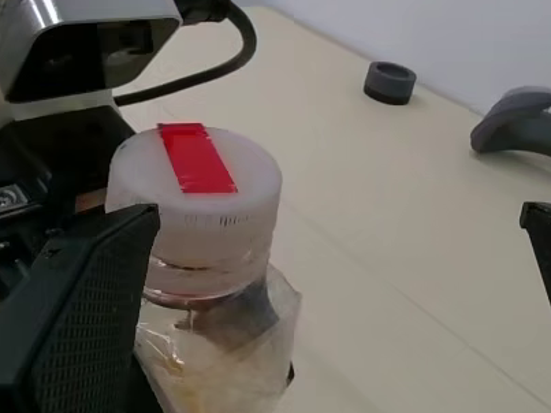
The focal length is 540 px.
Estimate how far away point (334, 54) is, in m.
0.835
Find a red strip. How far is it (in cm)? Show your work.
Location: (198, 159)
Opposite edges: (173, 168), (218, 150)
Apparent size = sqrt((218 - 173)^2 + (168 - 150)^2) = 48 px
Actual size ≈ 1.3 cm
Depth = focal length * actual size / apparent size = 540 * 1.3 / 48 = 14.6 cm
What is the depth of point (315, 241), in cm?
42.4
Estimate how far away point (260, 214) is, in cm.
12.2
